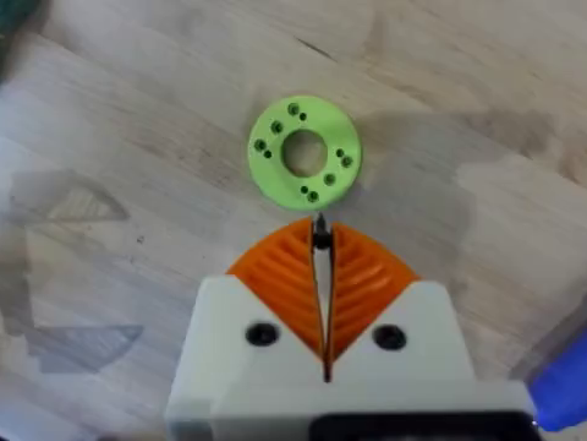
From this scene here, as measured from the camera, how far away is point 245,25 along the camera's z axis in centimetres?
36.0

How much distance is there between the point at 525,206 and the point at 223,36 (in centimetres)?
28.7

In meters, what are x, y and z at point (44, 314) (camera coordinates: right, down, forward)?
(-0.231, 0.087, 0.427)

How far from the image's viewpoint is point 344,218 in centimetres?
38.2

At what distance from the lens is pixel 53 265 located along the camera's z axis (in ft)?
1.364

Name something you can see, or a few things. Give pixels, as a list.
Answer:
- thin dark screw [318, 233]
- green ring [305, 151]

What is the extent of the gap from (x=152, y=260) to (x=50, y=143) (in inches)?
5.18

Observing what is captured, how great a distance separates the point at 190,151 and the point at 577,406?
379mm

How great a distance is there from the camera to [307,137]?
37.1 cm

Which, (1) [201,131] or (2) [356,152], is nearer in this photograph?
(2) [356,152]

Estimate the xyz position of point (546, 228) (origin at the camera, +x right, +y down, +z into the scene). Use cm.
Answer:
(21.4, 0.7, 36.9)

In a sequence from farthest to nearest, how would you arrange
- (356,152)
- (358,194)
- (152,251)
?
(152,251) → (358,194) → (356,152)

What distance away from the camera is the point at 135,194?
395mm

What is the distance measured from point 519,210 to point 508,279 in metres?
0.061

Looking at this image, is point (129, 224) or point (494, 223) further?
point (129, 224)

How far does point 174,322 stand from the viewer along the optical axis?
0.416m

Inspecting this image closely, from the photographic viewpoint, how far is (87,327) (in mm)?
426

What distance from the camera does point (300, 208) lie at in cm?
36.4
